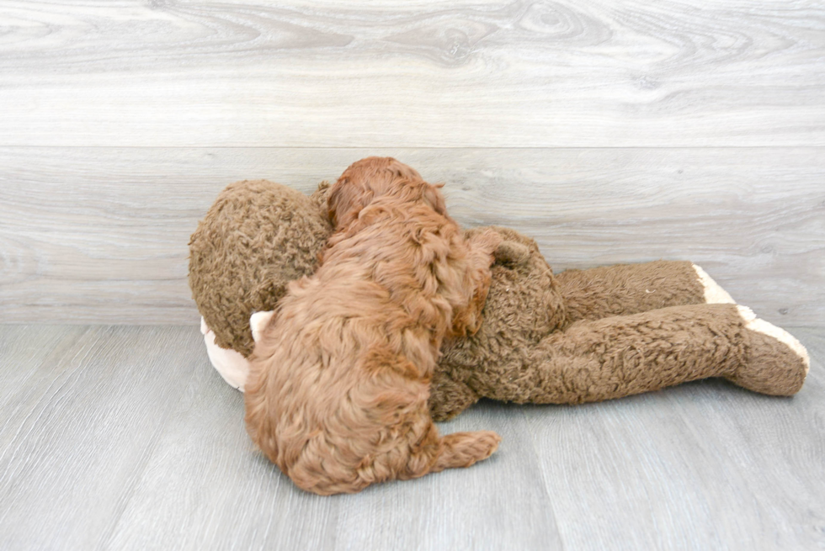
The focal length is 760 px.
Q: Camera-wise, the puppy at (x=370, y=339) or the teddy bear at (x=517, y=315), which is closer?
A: The puppy
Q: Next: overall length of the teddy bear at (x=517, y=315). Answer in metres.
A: 0.585 m
